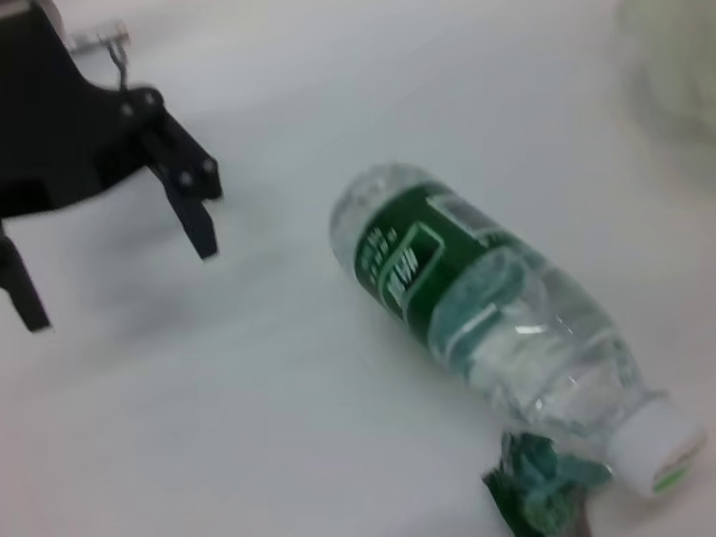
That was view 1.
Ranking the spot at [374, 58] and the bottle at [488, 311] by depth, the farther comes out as the spot at [374, 58].
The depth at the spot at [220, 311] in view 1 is 40.4 centimeters.
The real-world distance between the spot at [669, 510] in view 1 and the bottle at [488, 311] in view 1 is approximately 9.5 centimeters.
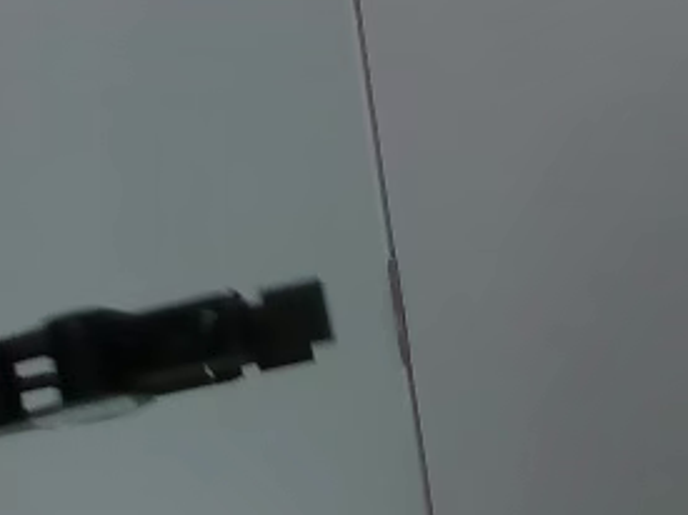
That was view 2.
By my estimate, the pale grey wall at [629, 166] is 59.4 centimeters from the camera.
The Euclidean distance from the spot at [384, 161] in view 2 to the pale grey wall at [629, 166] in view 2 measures 12.6 centimeters.
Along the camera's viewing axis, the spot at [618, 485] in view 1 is 30.2 centimeters out.
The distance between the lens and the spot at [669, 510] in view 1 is 29.2 centimeters.
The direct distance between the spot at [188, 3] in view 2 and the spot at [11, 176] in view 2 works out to 19.8 centimeters.
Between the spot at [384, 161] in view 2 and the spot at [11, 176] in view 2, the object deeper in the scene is the spot at [11, 176] in view 2.
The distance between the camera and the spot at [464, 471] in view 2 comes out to 66.6 centimeters.
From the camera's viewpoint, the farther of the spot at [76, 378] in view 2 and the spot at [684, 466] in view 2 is the spot at [684, 466] in view 2.
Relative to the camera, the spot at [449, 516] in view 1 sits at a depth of 30.9 centimeters.
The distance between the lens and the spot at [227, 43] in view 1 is 57.0 centimeters.
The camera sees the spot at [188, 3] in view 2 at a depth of 76.2 centimeters.
